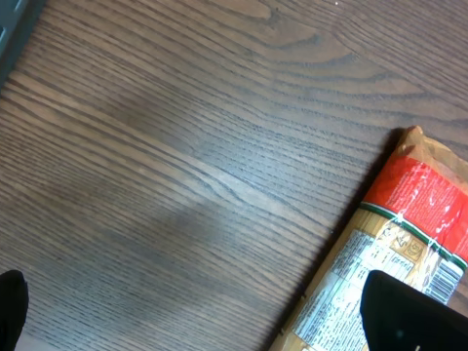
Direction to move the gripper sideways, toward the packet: right.
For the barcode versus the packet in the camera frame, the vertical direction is down.
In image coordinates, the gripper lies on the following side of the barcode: left.
